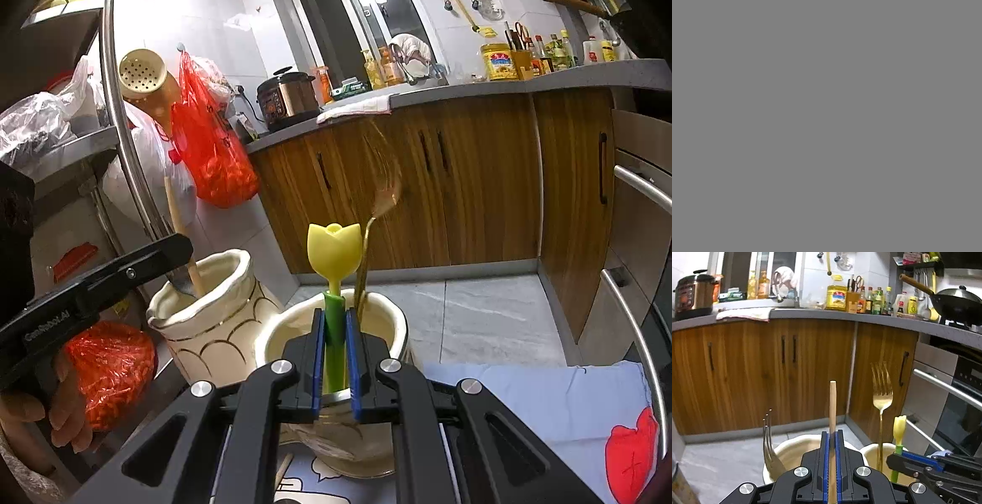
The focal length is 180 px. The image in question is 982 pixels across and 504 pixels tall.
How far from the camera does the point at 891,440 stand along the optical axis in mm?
809

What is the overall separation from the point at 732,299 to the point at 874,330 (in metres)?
1.133

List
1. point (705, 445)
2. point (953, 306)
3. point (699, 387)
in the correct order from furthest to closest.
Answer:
1. point (705, 445)
2. point (699, 387)
3. point (953, 306)

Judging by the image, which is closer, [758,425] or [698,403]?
[698,403]

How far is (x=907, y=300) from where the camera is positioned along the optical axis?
119.9 cm

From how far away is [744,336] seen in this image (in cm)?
83.4

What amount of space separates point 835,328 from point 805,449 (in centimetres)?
92.6

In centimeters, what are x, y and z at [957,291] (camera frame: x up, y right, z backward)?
(42.0, 59.4, -58.8)

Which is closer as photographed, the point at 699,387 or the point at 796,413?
the point at 699,387

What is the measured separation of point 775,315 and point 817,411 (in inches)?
26.19

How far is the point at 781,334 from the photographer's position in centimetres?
90.7

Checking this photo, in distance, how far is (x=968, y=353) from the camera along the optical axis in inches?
17.63

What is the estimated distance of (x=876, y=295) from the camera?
1268mm

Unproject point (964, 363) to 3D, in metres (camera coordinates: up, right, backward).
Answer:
(0.058, 0.437, -0.441)

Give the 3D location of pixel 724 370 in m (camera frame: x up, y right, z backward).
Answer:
(0.051, -0.555, -0.847)

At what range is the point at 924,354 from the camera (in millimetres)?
599

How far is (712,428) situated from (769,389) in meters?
0.469

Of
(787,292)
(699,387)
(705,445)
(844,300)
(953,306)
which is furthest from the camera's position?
(844,300)

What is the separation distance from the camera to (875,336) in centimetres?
88.5

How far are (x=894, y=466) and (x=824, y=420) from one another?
1.084 metres

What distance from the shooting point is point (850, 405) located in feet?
3.927

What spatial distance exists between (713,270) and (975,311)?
1.865 meters

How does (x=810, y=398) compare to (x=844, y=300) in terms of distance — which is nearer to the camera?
(x=810, y=398)
